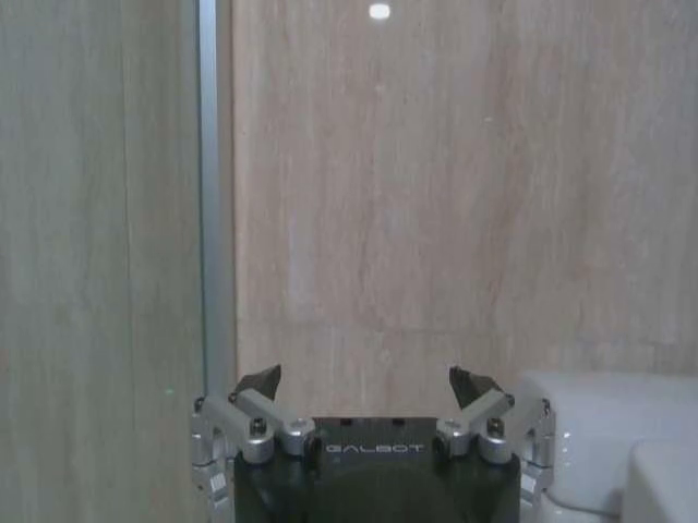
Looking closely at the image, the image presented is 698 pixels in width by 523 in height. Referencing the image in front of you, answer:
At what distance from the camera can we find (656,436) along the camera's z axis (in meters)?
0.301

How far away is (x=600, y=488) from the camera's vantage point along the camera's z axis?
0.997ft

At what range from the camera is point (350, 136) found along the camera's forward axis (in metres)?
0.444

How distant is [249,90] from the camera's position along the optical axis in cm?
44.8

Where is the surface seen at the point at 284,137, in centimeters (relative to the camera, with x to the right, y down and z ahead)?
(-8.8, -12.4, 45.2)

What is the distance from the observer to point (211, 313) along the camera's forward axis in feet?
1.437

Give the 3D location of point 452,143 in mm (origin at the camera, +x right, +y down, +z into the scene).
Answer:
(125, -115, 436)

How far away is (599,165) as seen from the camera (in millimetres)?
427

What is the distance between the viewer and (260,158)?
0.458 m

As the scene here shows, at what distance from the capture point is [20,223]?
1.622 ft

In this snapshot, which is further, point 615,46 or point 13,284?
point 13,284

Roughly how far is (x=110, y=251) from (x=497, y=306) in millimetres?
534

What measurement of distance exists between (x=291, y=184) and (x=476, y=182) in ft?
0.778

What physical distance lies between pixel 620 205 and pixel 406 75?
0.967 feet

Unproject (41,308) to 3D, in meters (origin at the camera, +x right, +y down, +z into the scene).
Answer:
(-0.454, 0.048, 0.508)

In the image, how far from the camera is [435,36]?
421 mm

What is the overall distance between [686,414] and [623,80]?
0.937 feet

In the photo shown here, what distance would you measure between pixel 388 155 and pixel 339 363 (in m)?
0.223

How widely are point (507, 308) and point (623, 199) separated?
17.1 centimetres
